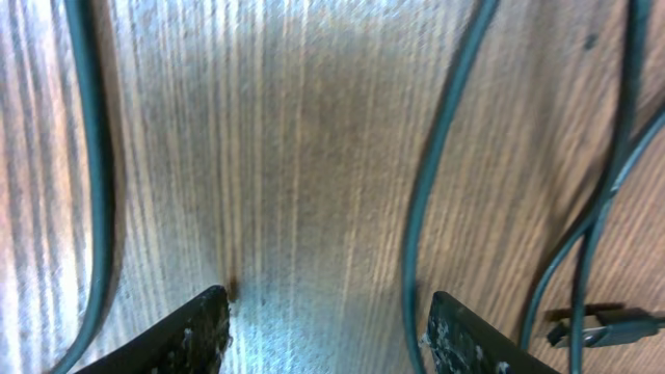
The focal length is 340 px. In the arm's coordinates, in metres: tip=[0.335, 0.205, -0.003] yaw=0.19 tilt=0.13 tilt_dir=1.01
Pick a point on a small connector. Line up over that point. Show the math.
Small connector: pixel (619, 326)
Spot straight below the gripper: (326, 285)
Error right in the image ~ 0.100 m
Error up in the image ~ -0.017 m
Image right, in the arm's axes = (cos(yaw), sin(yaw)) = (cos(0.19), sin(0.19)) = (0.982, 0.189)
Image up, in the arm's axes = (-sin(yaw), cos(yaw)) = (-0.189, 0.982)
Move = error right * image right + error up * image up = 0.100 * (0.982, 0.189) + (-0.017) * (-0.189, 0.982) = (0.101, 0.002) m
Target = tip + move = (0.335, 0.205) + (0.101, 0.002) = (0.436, 0.207) m
Distance to move = sqrt(0.101**2 + 0.002**2) = 0.101 m
Lined up to begin with (within 0.02 m)? 0.101 >= 0.02, so no
